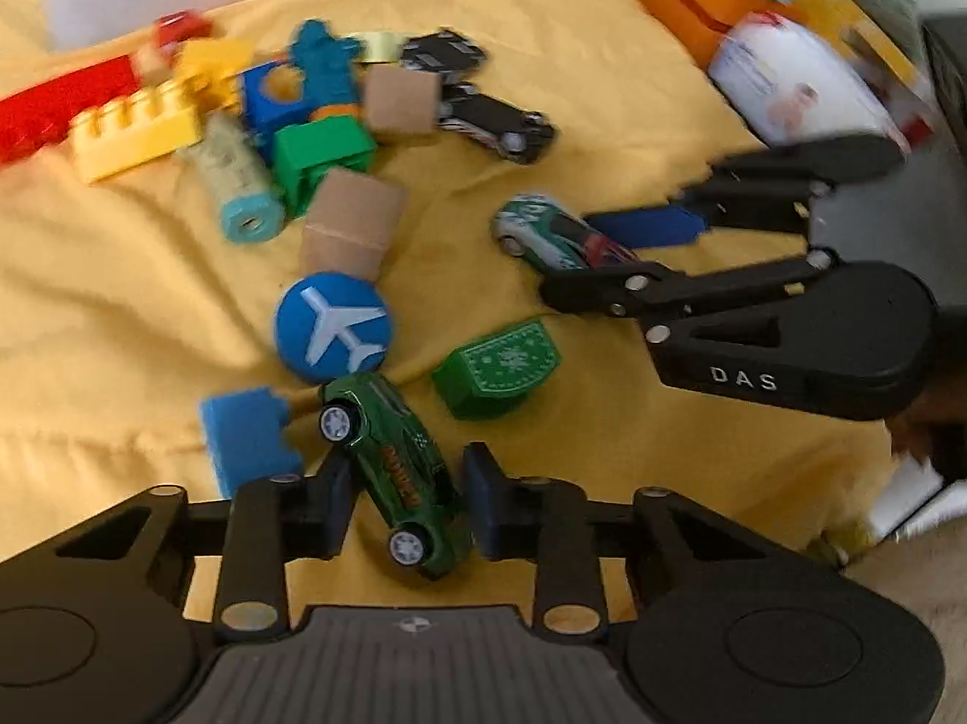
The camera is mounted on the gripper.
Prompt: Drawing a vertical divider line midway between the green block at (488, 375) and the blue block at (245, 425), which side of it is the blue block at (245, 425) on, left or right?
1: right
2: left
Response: 2

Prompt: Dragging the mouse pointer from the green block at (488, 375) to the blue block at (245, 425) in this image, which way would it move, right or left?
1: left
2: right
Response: 1

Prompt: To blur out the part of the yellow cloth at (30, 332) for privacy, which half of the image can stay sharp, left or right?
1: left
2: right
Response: 2

